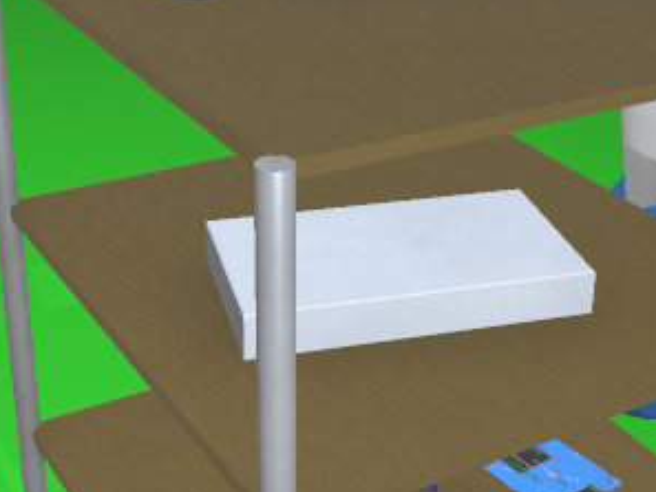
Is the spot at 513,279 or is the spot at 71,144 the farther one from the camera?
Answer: the spot at 71,144
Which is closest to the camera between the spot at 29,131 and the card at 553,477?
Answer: the card at 553,477
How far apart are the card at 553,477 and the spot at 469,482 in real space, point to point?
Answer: 4.8 centimeters
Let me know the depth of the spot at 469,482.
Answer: 75.6 centimeters
